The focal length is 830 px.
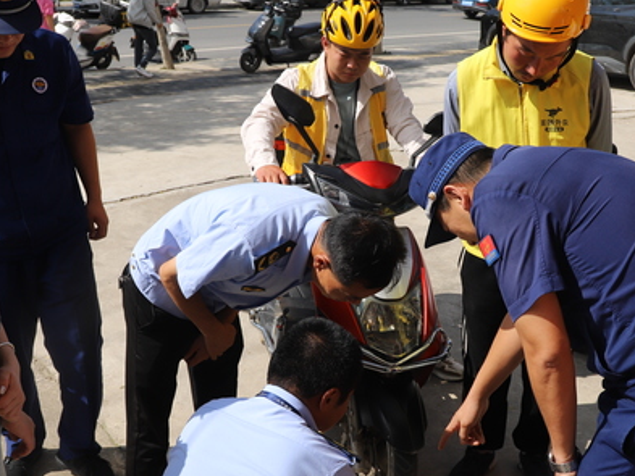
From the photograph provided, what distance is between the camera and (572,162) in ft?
6.34

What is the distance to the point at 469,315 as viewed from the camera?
3192 mm

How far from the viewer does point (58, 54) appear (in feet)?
10.4

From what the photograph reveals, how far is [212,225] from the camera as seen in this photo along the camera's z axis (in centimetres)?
252

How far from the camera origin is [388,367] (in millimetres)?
2875

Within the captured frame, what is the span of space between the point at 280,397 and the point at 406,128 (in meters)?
1.92

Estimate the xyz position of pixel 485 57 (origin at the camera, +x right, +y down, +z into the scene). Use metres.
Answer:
(0.65, -0.69, 3.16)

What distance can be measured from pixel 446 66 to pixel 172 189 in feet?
25.3

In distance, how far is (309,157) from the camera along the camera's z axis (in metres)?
3.64

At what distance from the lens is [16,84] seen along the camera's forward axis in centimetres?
303

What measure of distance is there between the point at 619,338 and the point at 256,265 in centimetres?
104

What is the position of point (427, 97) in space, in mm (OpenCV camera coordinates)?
(1446, -1840, 10800)

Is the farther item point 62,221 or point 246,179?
point 246,179

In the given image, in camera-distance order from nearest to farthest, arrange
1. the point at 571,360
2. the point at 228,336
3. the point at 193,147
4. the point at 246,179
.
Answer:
the point at 571,360, the point at 228,336, the point at 246,179, the point at 193,147

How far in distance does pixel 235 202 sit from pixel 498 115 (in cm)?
117

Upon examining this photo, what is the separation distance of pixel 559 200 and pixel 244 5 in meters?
24.7

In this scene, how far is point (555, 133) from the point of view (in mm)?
3113

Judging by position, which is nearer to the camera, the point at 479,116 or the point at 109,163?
the point at 479,116

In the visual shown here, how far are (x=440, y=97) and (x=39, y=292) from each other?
27.2 feet

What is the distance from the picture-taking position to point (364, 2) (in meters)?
3.41

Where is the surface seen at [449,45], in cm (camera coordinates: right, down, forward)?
(270, -391, 1676)

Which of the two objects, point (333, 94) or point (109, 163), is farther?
point (109, 163)

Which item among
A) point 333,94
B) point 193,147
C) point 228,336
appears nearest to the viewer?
point 228,336
